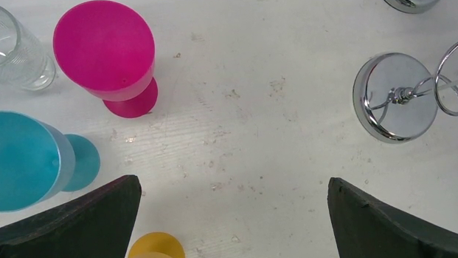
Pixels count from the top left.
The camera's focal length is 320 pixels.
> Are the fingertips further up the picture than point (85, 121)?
no
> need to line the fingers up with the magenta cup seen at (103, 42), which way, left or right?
left
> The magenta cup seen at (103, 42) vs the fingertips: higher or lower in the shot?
higher
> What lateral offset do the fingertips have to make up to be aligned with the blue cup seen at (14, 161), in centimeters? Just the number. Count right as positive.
-20.7
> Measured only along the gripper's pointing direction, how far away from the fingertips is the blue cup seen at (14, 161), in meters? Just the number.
0.089
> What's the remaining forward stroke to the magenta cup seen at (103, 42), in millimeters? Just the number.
163
